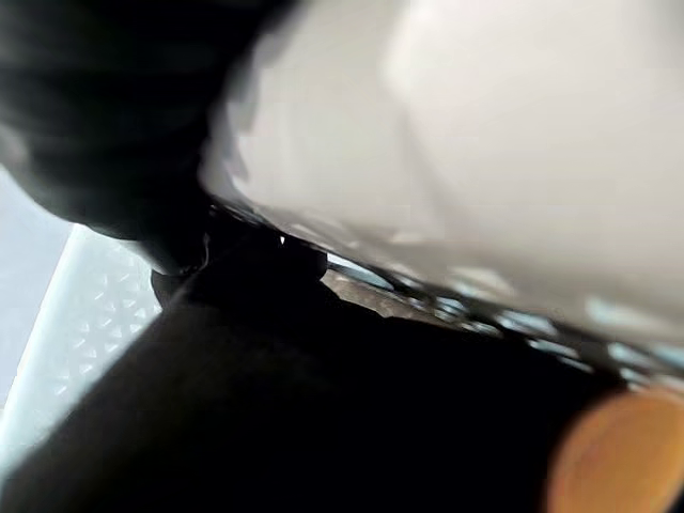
Query: I want to know how far the surface at (x=627, y=150) is from the camera.
Result: Roughly 4.0 cm from the viewpoint.
Query: I want to know how far the surface at (x=436, y=280) is from the camera.
Result: Roughly 5.4 cm from the viewpoint.
Query: I want to know how far the surface at (x=112, y=375) is from the camera.
Result: Roughly 5.9 cm from the viewpoint.
Query: I want to know how far the surface at (x=184, y=341) is from the camera.
Result: Roughly 6.0 cm from the viewpoint.
Query: I want to know how far the surface at (x=56, y=82) is from the camera.
Result: Roughly 4.1 cm from the viewpoint.
Query: I want to know how far the surface at (x=333, y=28) is from the camera.
Result: Roughly 4.7 cm from the viewpoint.
Query: Quick one: depth of the surface at (x=557, y=316)?
Result: It's 4.9 cm away.
Query: Roughly how far is the surface at (x=557, y=316) from the surface at (x=56, y=82) in the actual scene?
Result: Best guess: 7.3 cm.
